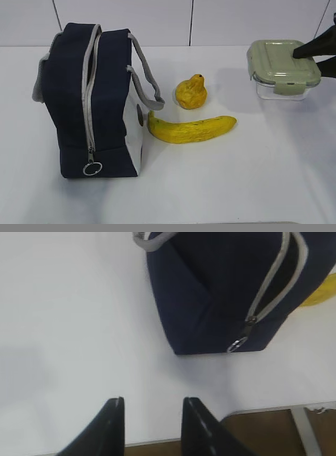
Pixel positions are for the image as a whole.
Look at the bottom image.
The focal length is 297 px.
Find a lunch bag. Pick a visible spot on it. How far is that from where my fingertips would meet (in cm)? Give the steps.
Where the fingertips would meet: at (154, 419), depth ≈ 12.0 cm
Lunch bag: at (232, 272), depth ≈ 29.9 cm
Forward = object depth - fingertip depth = 29.9 - 12.0 = 17.9 cm
Right of the fingertips ≈ 8.2 cm
Down from the fingertips ≈ -10.0 cm
Total distance = √(forward² + right² + down²) = √(17.9² + 8.2² + (-10.0)²) = 22.1 cm
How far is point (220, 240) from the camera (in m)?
0.29
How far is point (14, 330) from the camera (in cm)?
40.1
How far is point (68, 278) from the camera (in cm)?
46.0
